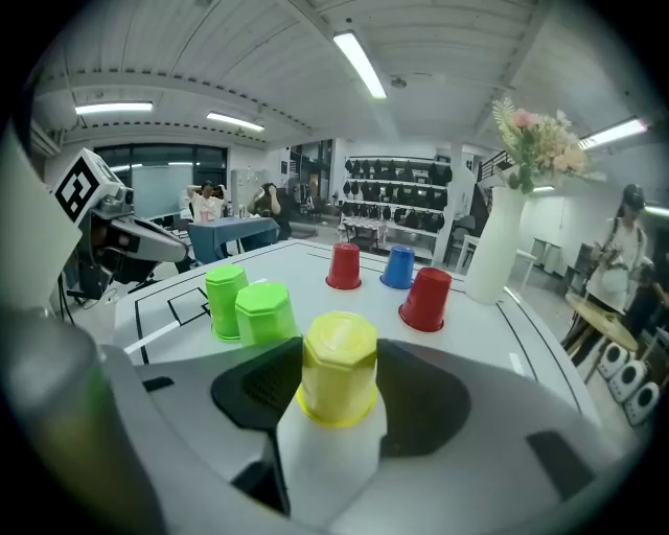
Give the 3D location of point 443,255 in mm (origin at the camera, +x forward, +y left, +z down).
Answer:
(2886, -2141, -166)

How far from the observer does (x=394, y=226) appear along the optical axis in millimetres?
2872

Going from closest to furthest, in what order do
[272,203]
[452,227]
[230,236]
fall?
[230,236] → [272,203] → [452,227]

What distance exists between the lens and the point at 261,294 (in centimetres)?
12.6

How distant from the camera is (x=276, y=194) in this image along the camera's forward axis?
204.7 cm

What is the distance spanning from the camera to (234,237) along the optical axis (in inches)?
49.08

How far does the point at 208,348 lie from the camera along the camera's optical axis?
0.140m

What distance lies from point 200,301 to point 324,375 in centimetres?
26.7

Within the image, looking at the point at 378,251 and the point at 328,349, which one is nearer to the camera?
the point at 328,349

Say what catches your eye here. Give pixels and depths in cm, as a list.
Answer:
- mouth-down yellow cup [339,359]: 7.6 cm

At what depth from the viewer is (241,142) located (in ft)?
11.741

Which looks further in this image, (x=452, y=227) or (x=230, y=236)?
(x=452, y=227)

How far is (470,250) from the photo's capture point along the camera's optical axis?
273.3cm

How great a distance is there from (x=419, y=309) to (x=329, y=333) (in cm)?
16.1

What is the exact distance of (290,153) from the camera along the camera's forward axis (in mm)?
4307

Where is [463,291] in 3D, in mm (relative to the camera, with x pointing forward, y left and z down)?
(307, -288, 64)

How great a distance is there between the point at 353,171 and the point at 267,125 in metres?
2.690

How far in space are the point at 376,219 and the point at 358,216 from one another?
396 millimetres
